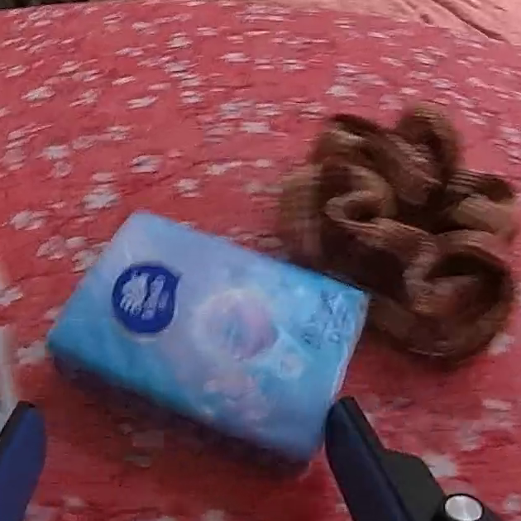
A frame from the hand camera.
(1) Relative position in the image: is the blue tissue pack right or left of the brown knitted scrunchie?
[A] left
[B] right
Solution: [A] left
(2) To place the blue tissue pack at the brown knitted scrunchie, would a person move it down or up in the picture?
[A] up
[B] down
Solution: [A] up
